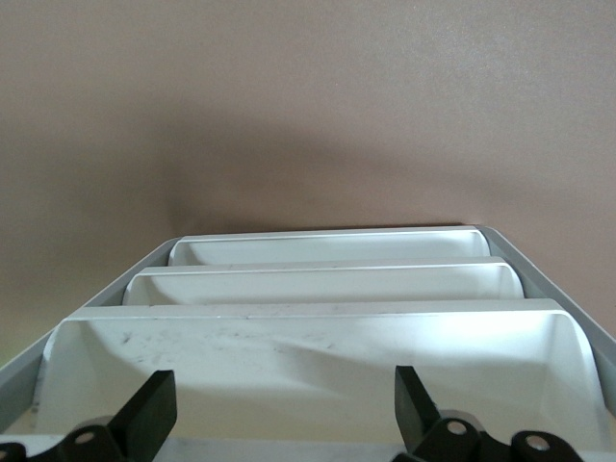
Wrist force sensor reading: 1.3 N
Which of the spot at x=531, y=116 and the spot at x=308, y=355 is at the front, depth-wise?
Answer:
The spot at x=308, y=355
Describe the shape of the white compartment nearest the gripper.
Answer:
It is a wide, shallow trough with rounded upper corners.
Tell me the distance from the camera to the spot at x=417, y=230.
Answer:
302 mm
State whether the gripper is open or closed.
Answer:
The gripper is open.
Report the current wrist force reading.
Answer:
1.3 N
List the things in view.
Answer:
Black gripper fingers, white tiered bins in a grey frame, beige-brown wall
